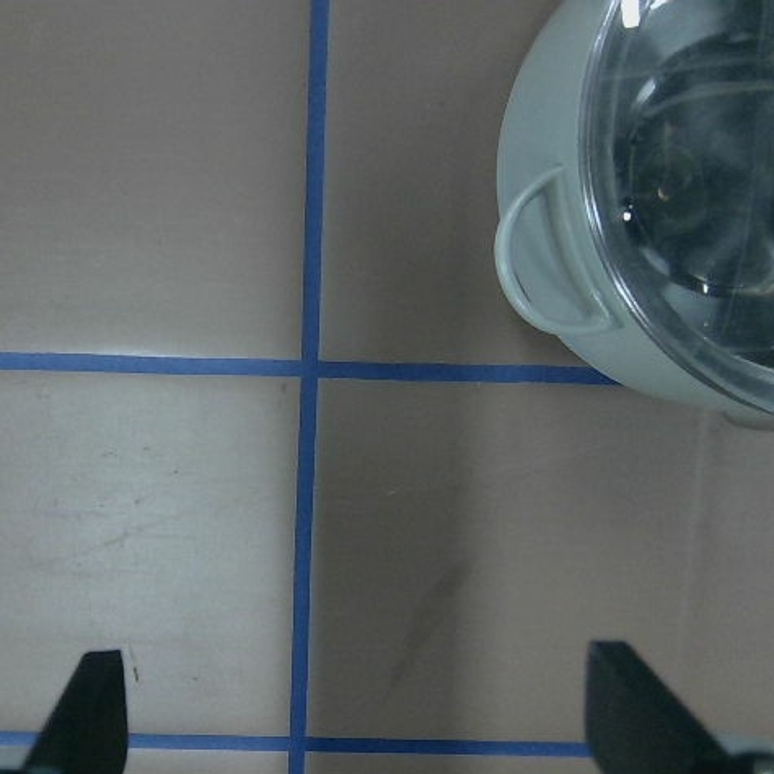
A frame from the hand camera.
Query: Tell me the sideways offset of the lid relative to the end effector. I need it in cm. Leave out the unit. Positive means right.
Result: 19.2
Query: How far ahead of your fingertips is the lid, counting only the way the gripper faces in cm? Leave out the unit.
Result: 23.7
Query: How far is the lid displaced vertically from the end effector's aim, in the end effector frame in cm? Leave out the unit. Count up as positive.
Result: 14.7
